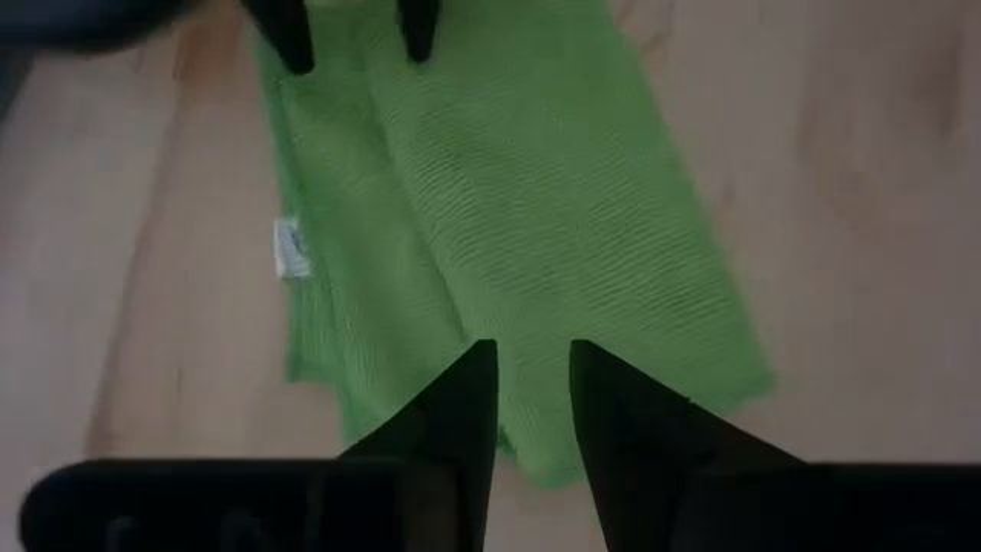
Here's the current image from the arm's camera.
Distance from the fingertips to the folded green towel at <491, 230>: 0.056 meters.
